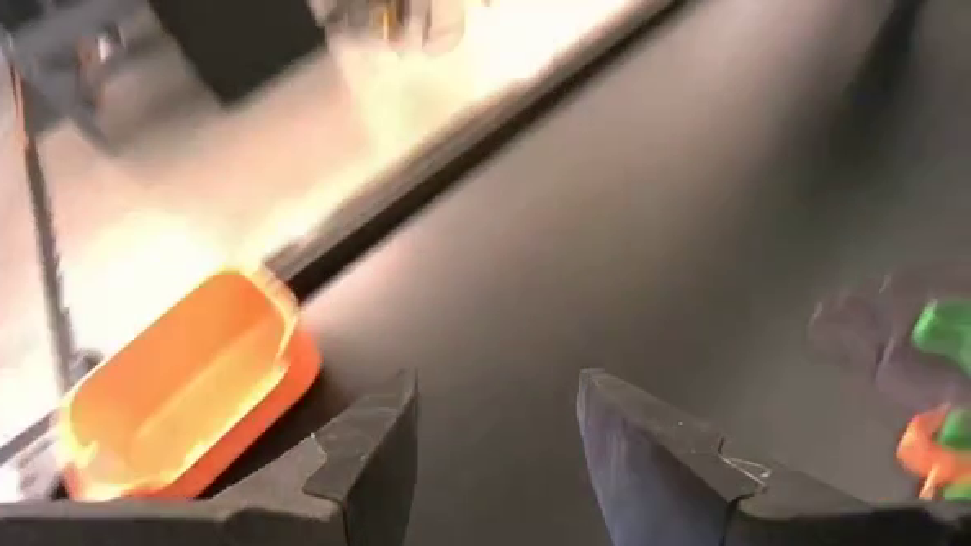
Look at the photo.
the orange basket at column 170, row 409 horizontal offset from tool tip ... left by 8 inches
Wrist-cam up/down from the gripper axis toward the orange basket at column 170, row 409 ... down
